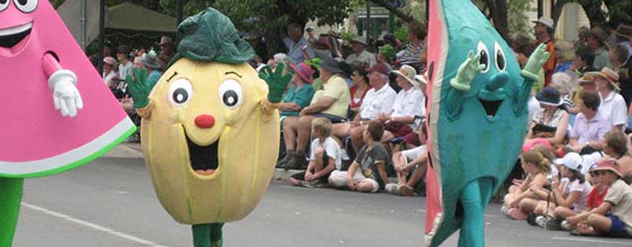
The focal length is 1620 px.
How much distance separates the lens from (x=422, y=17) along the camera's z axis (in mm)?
52842

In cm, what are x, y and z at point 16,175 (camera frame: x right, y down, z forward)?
(-182, 32, 979)

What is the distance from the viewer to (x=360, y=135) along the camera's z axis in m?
20.0

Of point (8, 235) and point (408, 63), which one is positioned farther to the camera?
point (408, 63)

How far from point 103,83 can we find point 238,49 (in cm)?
94

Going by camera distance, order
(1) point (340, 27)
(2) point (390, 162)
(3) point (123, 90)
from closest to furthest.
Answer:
(2) point (390, 162) → (3) point (123, 90) → (1) point (340, 27)

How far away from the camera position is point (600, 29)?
20.4 meters

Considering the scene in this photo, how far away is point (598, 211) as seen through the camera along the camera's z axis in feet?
48.3

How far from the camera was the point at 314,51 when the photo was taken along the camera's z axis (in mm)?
23815

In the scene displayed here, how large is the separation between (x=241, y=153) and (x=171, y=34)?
25226 mm

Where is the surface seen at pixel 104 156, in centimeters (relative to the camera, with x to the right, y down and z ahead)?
(-312, 49, 2384)

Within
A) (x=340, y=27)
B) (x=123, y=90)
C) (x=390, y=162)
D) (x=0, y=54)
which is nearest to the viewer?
(x=0, y=54)

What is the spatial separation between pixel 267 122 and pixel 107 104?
1.04 meters

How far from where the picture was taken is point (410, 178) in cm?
1886

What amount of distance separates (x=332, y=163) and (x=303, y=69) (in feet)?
8.13

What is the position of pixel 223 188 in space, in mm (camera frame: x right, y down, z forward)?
(-588, 414, 10305)

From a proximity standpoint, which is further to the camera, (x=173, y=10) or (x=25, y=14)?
(x=173, y=10)

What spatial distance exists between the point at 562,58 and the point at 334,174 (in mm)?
3189

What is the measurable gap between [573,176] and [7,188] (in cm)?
692

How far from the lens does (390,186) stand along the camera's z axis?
62.3 ft

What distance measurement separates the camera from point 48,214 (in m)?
15.2

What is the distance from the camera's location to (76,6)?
2660 cm
